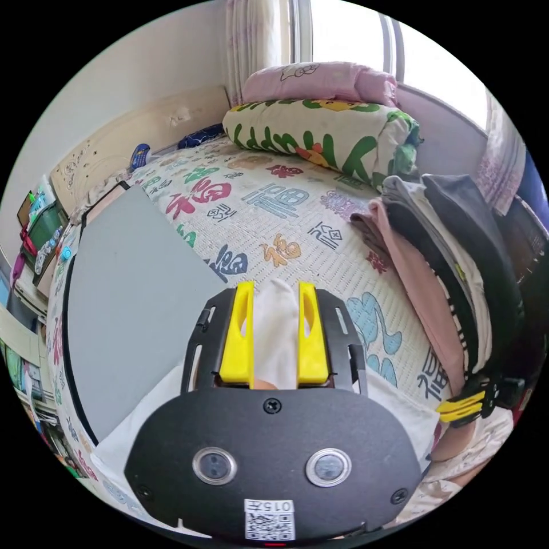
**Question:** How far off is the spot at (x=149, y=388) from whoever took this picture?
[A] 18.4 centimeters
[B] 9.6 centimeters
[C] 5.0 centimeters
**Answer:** [A]

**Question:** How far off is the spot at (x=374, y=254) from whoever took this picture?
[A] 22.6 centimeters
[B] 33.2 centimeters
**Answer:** [B]

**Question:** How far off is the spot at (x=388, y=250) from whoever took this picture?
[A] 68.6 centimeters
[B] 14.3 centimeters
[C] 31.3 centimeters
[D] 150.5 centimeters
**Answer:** [C]

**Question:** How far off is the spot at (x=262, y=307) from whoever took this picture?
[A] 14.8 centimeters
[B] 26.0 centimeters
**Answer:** [B]

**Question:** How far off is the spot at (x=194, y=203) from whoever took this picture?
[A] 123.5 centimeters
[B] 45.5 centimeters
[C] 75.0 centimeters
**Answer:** [B]

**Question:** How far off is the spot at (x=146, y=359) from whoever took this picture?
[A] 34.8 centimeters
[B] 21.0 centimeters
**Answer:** [B]

